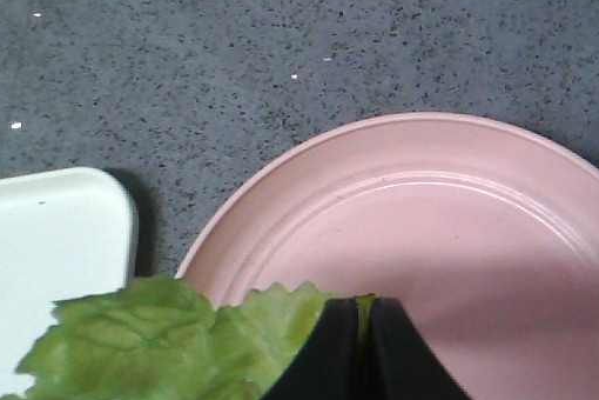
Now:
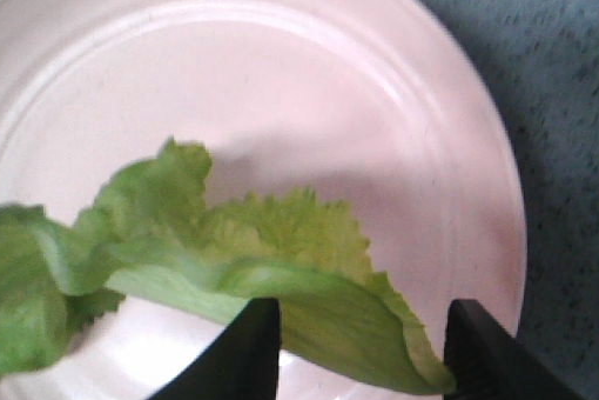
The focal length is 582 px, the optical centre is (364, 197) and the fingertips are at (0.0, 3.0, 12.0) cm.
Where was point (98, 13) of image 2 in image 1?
[344, 175]
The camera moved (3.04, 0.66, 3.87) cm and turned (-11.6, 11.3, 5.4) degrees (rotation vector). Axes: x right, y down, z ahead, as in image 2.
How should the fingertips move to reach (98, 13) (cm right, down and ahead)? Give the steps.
Match in image 1: (344, 175)
Lens distortion: small
With the camera's turn undone = (344, 175) rotated by (11.6, -11.3, -5.4) degrees = (216, 60)
Parallax in x = 216 - 98 = 118 px
Pixels from centre = 216 - 364 = -148 px
Depth = (focal length × move right - pixels from centre × move ahead) / parallax = (582 × 3.04 - (-148) × 3.87) / 118 = (1769.28 - (-572.76)) / 118 = 2342.04 / 118 = 19.8 cm
Right of the camera = (x - centre x) × depth / focal length = (98 - 364) × 19.8 / 582 = -9.0 cm
Down from the camera = (y - centre y) × depth / focal length = (13 - 197) × 19.8 / 582 = -6.3 cm
From the fingertips = (right, down, depth) - fingertips = (-9.0, -6.3, 19.8) - (0.0, 3.0, 12.0) = (-9.0, -9.3, 7.8) cm
Between the fingers? no
